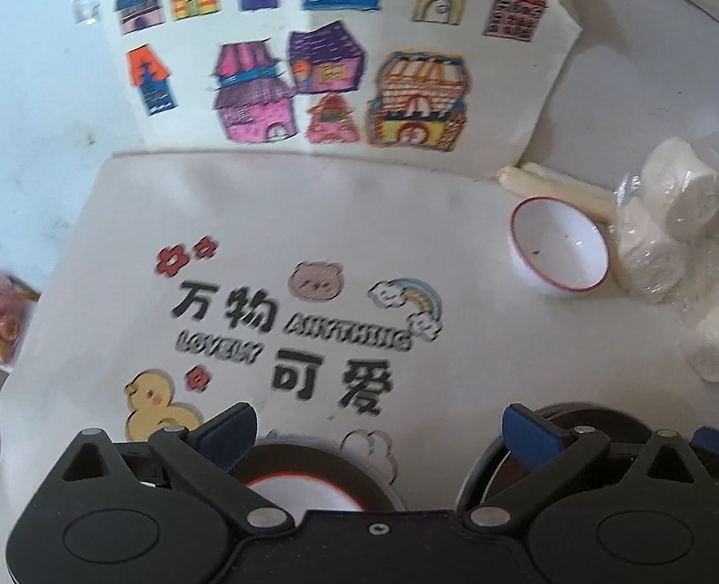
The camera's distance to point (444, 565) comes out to 43 mm.
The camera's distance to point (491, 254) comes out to 301 mm.
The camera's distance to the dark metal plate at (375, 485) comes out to 172 mm.
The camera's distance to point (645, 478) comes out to 56 mm.
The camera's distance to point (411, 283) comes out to 286 mm.
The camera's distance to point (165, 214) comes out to 316 mm.
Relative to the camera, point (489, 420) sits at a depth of 238 mm.
